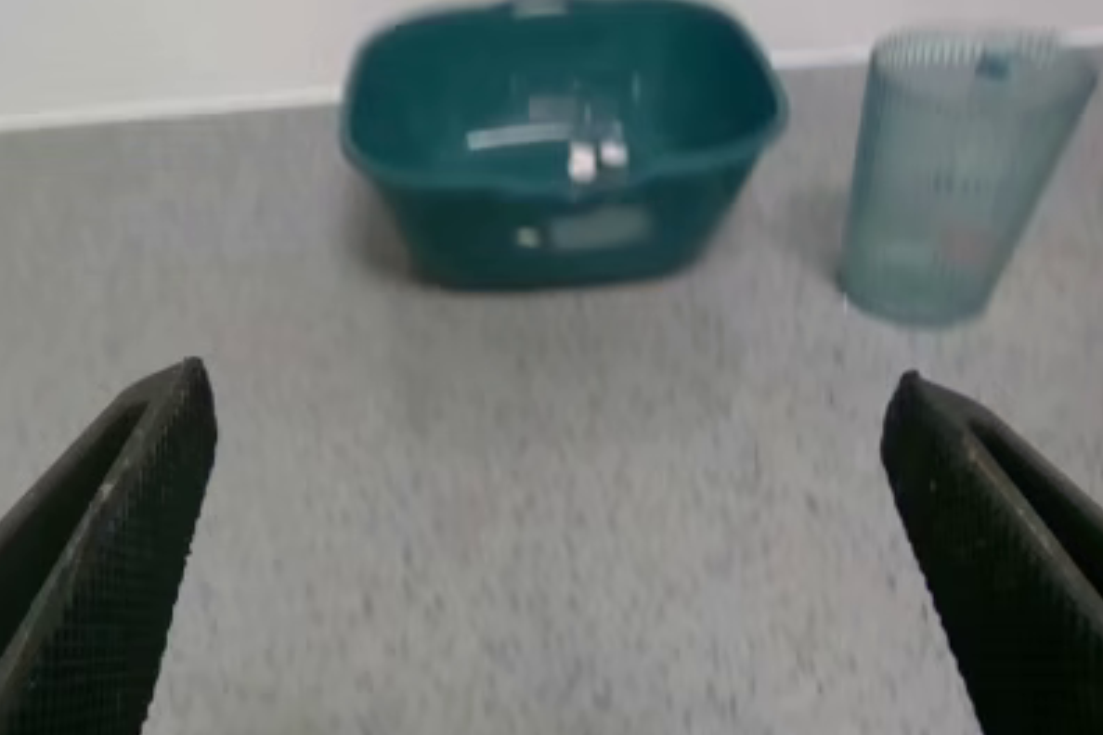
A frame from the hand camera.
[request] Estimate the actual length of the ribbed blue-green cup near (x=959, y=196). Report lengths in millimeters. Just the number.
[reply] 132
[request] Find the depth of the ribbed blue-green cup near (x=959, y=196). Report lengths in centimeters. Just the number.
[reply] 36.4
